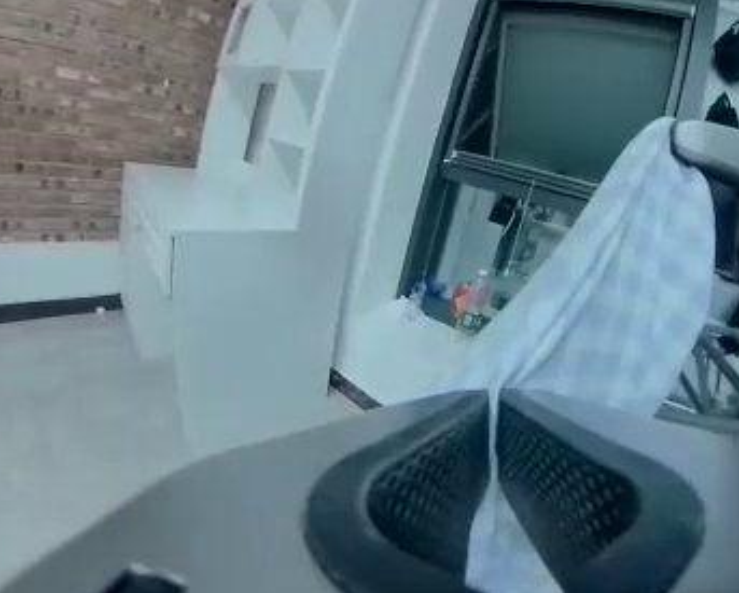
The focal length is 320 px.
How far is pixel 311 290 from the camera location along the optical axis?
116.3 centimetres

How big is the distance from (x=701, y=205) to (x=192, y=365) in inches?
43.96

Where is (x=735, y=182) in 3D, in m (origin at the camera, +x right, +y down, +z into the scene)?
(0.221, -0.061, 0.108)

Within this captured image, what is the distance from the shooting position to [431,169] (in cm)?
129.0

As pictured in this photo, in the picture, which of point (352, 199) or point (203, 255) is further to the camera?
point (352, 199)

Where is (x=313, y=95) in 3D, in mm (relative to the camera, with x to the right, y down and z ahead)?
(-243, -701, 1077)

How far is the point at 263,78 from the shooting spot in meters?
1.385

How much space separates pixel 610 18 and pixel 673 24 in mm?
271

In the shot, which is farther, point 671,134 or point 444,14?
point 444,14

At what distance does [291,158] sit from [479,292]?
84.9cm

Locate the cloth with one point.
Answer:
[623, 300]

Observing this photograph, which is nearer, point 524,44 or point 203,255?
point 203,255

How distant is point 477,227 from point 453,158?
37.7 cm

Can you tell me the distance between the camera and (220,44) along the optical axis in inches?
56.55

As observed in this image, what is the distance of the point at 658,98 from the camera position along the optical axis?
0.740m

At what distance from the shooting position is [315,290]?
1.179 meters

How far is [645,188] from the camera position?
0.130 meters

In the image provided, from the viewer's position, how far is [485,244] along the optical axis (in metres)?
1.452
